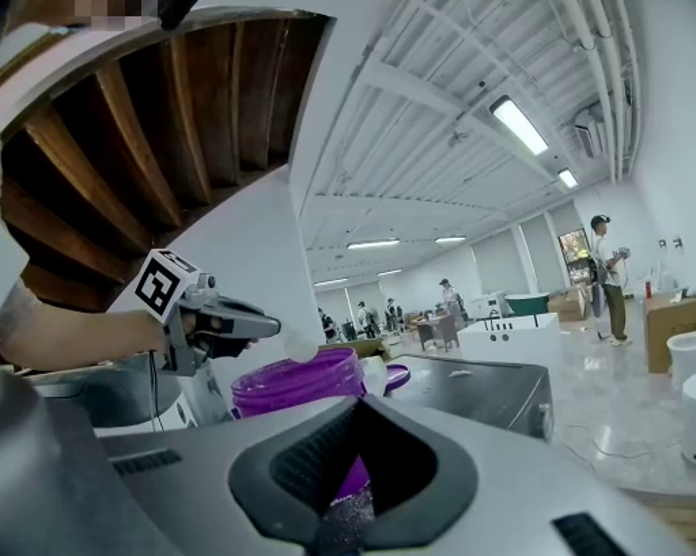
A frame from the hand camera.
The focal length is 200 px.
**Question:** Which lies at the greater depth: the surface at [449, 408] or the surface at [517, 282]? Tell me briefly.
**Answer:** My answer is the surface at [517, 282].

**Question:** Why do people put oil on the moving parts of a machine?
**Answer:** Oil reduces friction, so the parts move smoothly and wear out more slowly.

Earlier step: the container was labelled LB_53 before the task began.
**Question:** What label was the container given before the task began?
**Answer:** LB_53

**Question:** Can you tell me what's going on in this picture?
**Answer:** An arm holds a gripper device with a black-and-white marker cube near a purple bucket, in a big white room where several people stand in the background.

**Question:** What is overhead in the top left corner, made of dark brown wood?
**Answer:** The underside of a curved staircase

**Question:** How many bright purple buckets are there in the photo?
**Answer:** One

